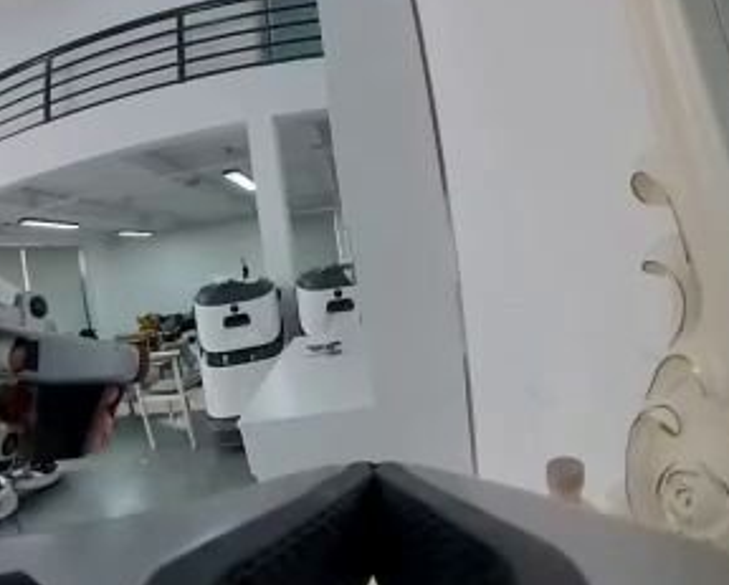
The spot at 272,82 and the spot at 170,211: how much farther off is the second one?
A: 2.18 meters
B: 3.22 meters
=> A: 2.18 meters
